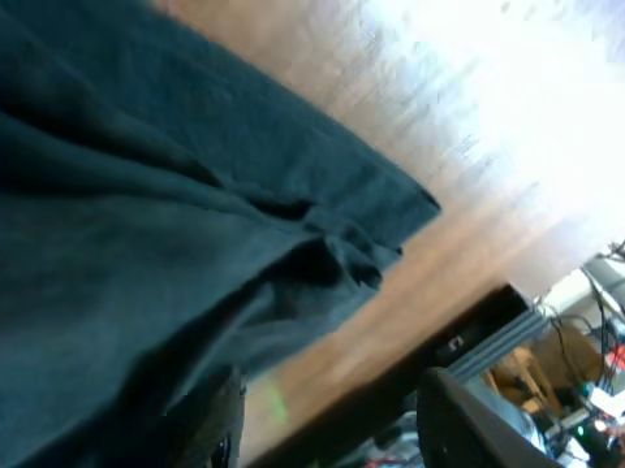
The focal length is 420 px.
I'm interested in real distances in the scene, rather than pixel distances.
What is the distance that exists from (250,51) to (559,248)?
22.9 centimetres

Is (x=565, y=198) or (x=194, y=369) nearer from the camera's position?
(x=194, y=369)

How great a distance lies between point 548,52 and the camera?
131mm

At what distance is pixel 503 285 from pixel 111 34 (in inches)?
9.64

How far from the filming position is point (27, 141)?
0.261 feet

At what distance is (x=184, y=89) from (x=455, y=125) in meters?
0.088

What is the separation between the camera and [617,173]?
0.209 m

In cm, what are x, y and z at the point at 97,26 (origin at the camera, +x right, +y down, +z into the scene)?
(-4.0, -3.9, 8.0)

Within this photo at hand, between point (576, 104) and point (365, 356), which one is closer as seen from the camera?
point (576, 104)

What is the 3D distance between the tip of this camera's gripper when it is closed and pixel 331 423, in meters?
0.232

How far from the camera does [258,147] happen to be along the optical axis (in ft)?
0.370

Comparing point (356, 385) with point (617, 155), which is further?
point (356, 385)

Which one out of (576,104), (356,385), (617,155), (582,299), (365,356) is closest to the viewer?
(576,104)

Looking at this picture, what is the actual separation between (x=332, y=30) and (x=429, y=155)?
60 mm

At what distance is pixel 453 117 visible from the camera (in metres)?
0.136

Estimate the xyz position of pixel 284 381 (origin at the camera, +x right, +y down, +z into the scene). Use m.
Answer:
(-0.015, 0.081, 0.233)

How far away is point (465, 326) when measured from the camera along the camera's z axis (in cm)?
26.7

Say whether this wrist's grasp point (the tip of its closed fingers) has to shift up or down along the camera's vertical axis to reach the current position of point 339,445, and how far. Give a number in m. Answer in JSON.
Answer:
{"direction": "down", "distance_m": 0.113}

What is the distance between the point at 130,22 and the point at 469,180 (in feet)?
0.421

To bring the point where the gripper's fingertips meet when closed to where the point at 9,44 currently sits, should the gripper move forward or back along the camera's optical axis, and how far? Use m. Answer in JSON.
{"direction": "back", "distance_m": 0.021}

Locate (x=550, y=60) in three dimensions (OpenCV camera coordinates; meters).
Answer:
(0.077, -0.057, 0.133)

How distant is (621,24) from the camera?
13.4 centimetres

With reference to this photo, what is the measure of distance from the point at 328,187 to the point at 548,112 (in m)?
0.090

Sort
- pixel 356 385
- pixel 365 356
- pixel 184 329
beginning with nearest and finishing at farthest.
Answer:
pixel 184 329
pixel 365 356
pixel 356 385

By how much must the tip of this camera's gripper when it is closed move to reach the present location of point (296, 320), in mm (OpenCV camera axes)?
(-9, -6, 44)

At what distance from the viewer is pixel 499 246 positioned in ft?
0.708

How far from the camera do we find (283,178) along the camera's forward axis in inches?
4.83
